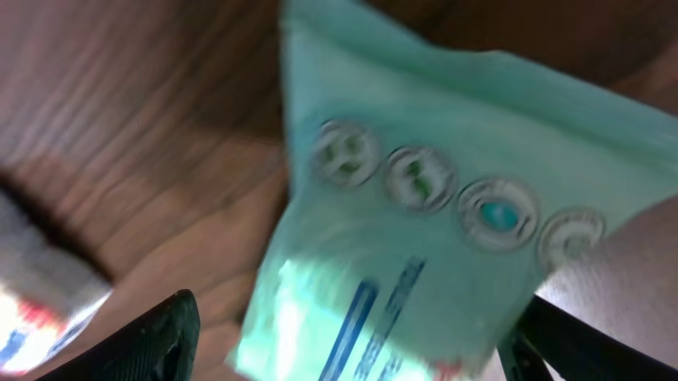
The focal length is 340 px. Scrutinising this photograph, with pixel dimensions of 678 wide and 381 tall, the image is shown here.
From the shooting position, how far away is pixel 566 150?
0.239 ft

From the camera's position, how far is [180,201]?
0.395ft

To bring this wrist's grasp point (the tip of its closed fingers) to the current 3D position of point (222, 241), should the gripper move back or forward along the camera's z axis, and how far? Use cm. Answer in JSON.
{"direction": "forward", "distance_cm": 2.8}

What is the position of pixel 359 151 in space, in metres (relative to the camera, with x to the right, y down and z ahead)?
(0.006, -0.009, 0.081)

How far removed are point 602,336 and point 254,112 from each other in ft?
0.316

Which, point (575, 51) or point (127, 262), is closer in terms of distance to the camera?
point (575, 51)

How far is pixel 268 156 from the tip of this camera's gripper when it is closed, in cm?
5.1

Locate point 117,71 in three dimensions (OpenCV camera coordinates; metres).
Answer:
(-0.069, -0.037, 0.107)

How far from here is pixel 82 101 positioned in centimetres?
11.4

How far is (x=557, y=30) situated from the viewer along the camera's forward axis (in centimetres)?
7.7

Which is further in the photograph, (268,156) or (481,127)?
(268,156)

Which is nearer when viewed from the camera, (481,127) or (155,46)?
(481,127)

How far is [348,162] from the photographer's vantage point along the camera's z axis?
8.2 centimetres

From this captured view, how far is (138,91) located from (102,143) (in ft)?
0.087

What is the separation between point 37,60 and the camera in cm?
11.2

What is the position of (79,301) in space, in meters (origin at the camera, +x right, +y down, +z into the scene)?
(-0.099, 0.043, 0.132)

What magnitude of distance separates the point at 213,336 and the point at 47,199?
3.39 inches

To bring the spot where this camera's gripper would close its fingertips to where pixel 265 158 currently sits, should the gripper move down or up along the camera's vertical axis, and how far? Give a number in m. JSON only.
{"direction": "up", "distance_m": 0.044}

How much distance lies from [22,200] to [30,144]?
0.093ft

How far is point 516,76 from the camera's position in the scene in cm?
7.6

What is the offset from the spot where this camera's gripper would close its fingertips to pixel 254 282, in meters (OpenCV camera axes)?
(-0.030, -0.001, 0.031)

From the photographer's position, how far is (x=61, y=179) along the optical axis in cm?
12.9

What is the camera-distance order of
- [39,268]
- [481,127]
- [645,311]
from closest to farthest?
[481,127] → [645,311] → [39,268]

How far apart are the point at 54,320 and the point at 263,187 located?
0.093 m

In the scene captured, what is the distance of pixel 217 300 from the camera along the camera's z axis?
0.134 m

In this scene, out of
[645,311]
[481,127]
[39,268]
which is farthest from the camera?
[39,268]

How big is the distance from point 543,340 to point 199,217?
0.349 feet
